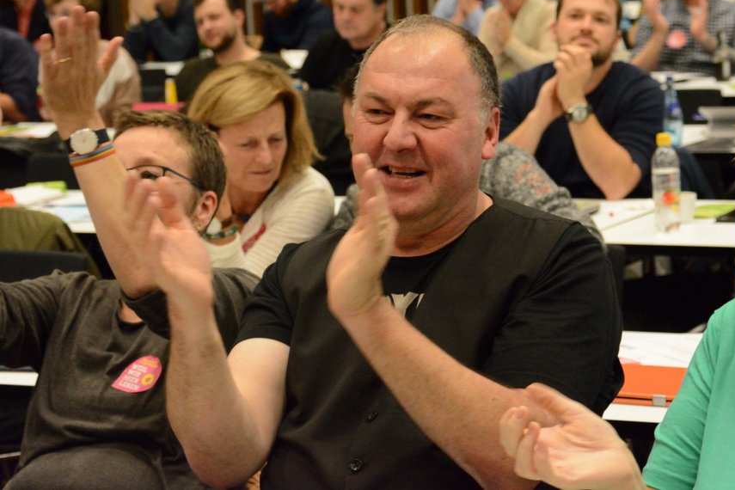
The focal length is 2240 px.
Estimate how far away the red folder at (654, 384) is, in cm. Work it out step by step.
Edge pixels: (623, 368), (685, 374)
True size ≈ 12.6 cm
Apparent size = √((685 - 623)² + (374 - 368)²) = 62 px
Depth = focal length × true size / apparent size = 2240 × 12.6 / 62 = 455.2 cm
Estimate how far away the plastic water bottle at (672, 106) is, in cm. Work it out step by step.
Edge pixels: (672, 78), (672, 144)
True size ≈ 29.9 cm
Apparent size = 144 - 78 = 66 px
Depth = focal length × true size / apparent size = 2240 × 29.9 / 66 = 1014.8 cm
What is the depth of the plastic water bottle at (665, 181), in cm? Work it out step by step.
Edge pixels: (666, 132), (665, 231)
True size ≈ 32.8 cm
Apparent size = √((666 - 665)² + (231 - 132)²) = 99 px
Depth = focal length × true size / apparent size = 2240 × 32.8 / 99 = 742.1 cm
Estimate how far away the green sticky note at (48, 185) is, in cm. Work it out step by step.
Edge pixels: (27, 183), (65, 191)
True size ≈ 15.7 cm
Apparent size = √((65 - 27)² + (191 - 183)²) = 39 px
Depth = focal length × true size / apparent size = 2240 × 15.7 / 39 = 901.7 cm
